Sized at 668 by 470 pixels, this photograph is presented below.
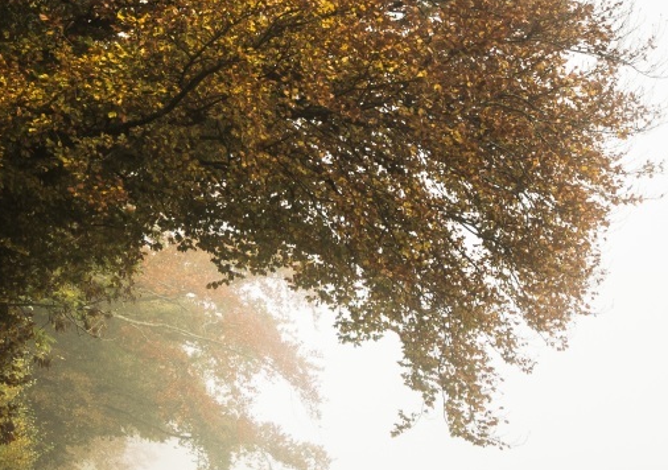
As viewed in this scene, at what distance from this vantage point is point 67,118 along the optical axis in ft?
32.9

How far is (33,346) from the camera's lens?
2500 cm

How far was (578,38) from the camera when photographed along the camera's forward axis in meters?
13.7

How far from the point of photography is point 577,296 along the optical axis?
1346cm

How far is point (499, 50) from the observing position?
38.7 feet

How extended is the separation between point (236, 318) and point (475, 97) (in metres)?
24.2

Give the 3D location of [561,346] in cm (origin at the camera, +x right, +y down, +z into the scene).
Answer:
(381, 187, 1405)

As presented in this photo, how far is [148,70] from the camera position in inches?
374

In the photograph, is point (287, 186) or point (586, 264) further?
point (586, 264)

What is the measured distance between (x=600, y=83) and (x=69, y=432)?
24.3m

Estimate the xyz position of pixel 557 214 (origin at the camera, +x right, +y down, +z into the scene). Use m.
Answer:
(3.18, -0.28, 12.12)

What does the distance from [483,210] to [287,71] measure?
3.53m

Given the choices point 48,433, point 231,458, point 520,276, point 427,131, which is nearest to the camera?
point 427,131

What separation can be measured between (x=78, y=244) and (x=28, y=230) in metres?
0.64

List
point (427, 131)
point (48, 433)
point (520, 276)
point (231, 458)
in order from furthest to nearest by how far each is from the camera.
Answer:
point (231, 458), point (48, 433), point (520, 276), point (427, 131)

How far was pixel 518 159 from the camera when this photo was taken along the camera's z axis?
11548mm

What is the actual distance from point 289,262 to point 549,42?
207 inches

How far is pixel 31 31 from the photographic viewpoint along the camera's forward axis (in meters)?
11.0

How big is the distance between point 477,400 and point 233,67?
7.58 m

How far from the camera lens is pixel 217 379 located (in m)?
35.5

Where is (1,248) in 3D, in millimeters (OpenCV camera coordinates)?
(-4302, 203, 11306)

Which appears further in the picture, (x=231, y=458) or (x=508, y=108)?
(x=231, y=458)

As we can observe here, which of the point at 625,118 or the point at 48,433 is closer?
the point at 625,118
